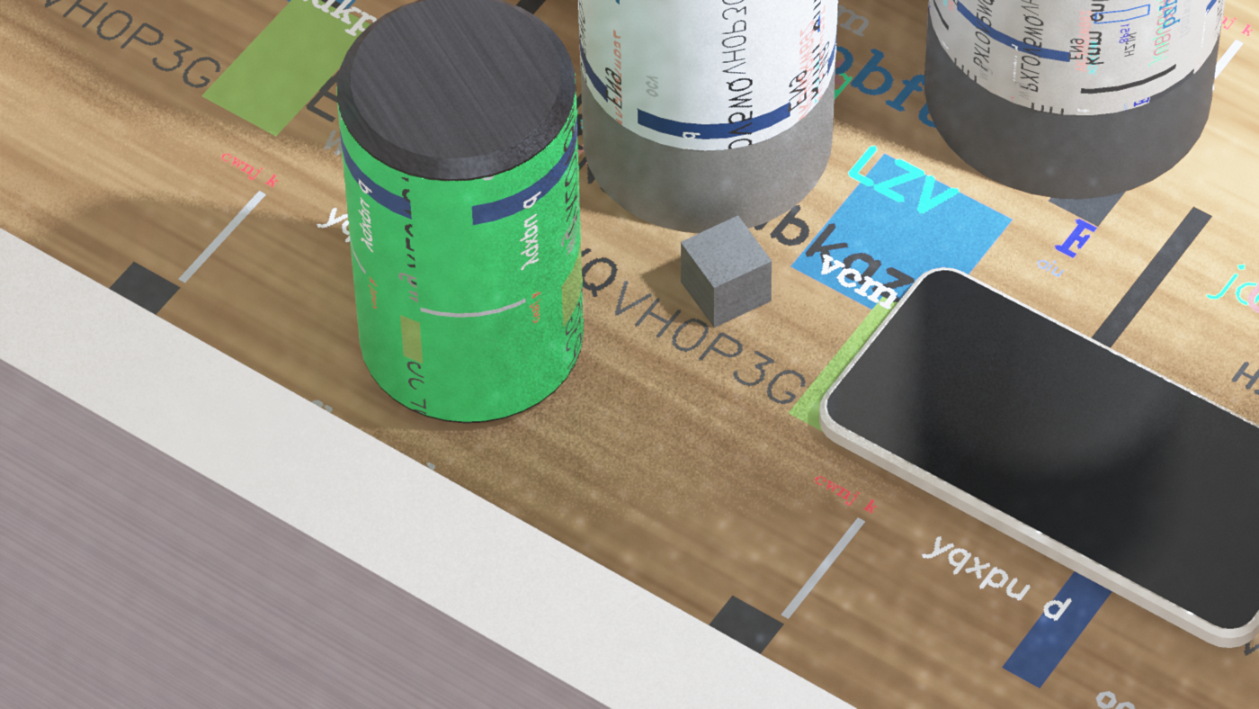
The camera is separated from the can at (463,207) by 1.39 m.
A straight line from the spot at (95,176) to the can at (463,207) would be 0.18 m long.
The distance from the camera to the phone at (1062,449) is 1.45 m.
Measured from the camera, the block at (726,271) is 1.48 m away.
The depth of the spot at (450,16) is 1.40 m.
The spot at (932,578) has a depth from the camera of 1.44 m.
The estimated depth of the spot at (559,135) from the camera is 1.39 m.
Looking through the camera, the spot at (542,14) is about 1.56 m away.
